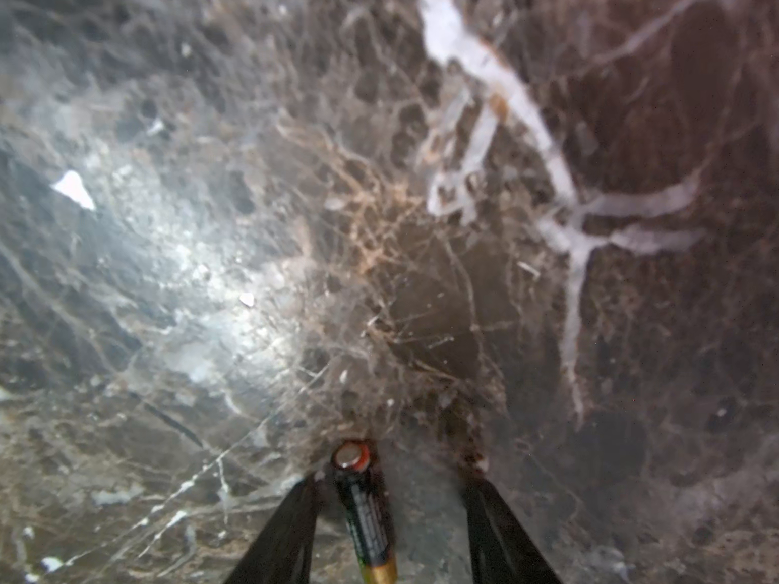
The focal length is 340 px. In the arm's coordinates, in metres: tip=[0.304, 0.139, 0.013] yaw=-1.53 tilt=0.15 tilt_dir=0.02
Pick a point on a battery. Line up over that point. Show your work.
Battery: at (358, 479)
Spot straight below the gripper: (386, 501)
Offset right in the image ≈ -0.008 m
Offset up in the image ≈ 0.010 m
Image right, in the arm's axes = (cos(yaw), sin(yaw)) = (cos(-1.53), sin(-1.53)) = (0.041, -0.999)
Image up, in the arm's axes = (-sin(yaw), cos(yaw)) = (0.999, 0.041)
Move = offset right · image right + offset up · image up = -0.008 · (0.041, -0.999) + 0.010 · (0.999, 0.041) = (0.010, 0.008) m
New position = tip + move = (0.304, 0.139) + (0.010, 0.008) = (0.314, 0.147) m
Length of the move = √(0.010² + 0.008²) = 0.013 m
Lined up already (within 0.02 m)? 0.013 < 0.02, so yes
